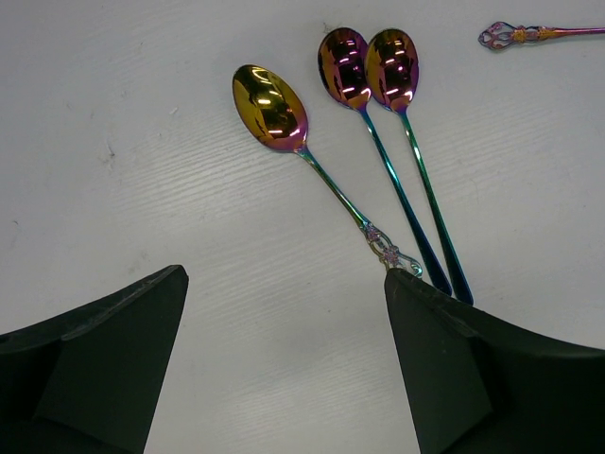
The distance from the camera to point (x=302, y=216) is 279 millimeters.
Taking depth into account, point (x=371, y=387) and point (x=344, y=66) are 235 millimeters apart.
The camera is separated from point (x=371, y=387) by 281 millimeters.
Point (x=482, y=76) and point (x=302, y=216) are 168 millimeters apart.
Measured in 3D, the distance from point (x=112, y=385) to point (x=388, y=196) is 225 millimeters.
